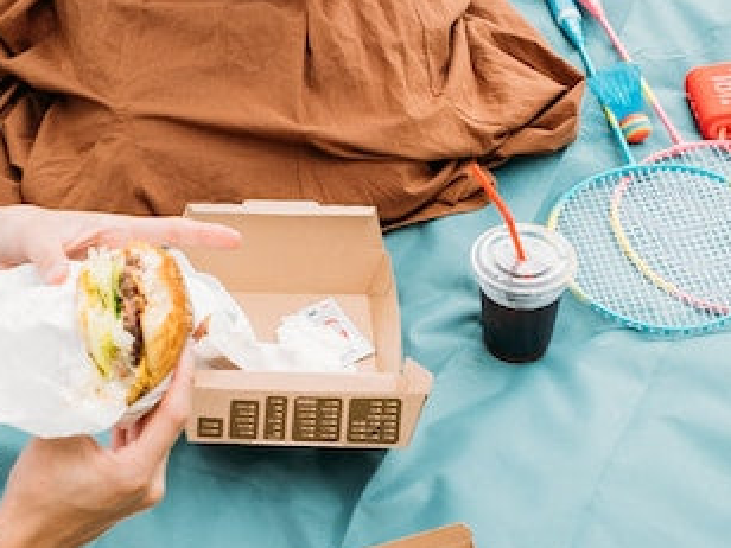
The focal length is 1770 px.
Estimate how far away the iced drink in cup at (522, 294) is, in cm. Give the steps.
Opposite edges: (522, 223), (522, 364)
Actual span ≈ 24.9 cm
Span in the image = 364 − 223 = 141 px
Distance from the camera = focal length × actual span / span in the image = 1770 × 24.9 / 141 = 312.6 cm
